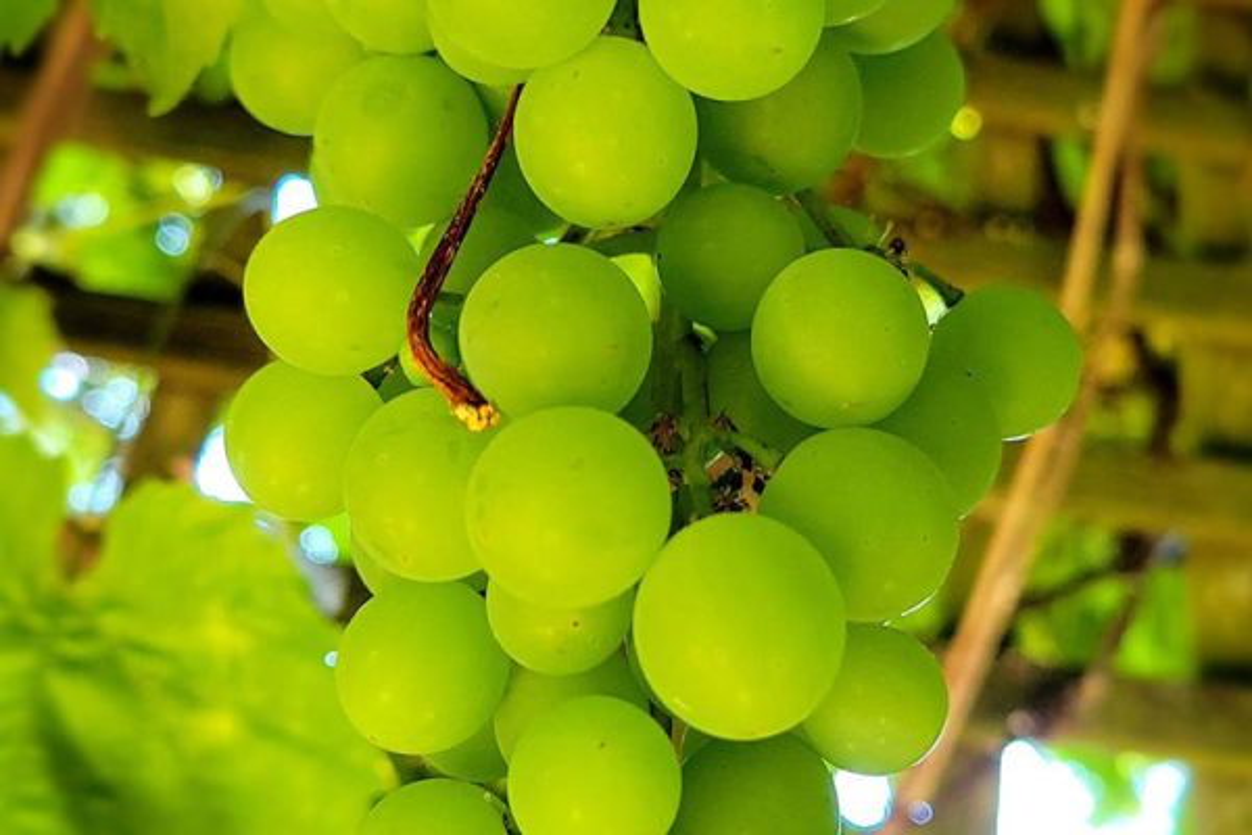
Kindly provide the distance between the green grape at (739,627) and the grape stem at (437,278). Answer in inches.
1.8

Compute the depth of the spot at (293,46) in camera coordinates. Answer in inches.
10.5

Depth estimate for the spot at (773,30), please. Answer in inches.
8.7

Work out how far the green grape at (739,627) is from the camera's viewpoint. Answer in inches.
7.9

What's the depth to the grape stem at (437,278) in inches?
8.8

